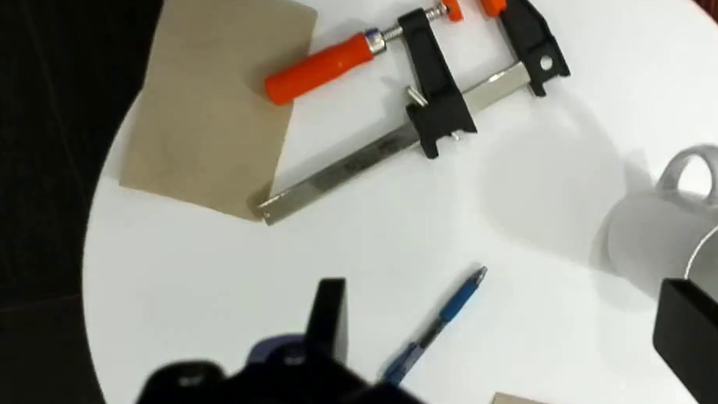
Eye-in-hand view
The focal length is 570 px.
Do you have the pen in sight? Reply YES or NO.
YES
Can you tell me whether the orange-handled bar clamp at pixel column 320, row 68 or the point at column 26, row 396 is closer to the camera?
The orange-handled bar clamp at pixel column 320, row 68
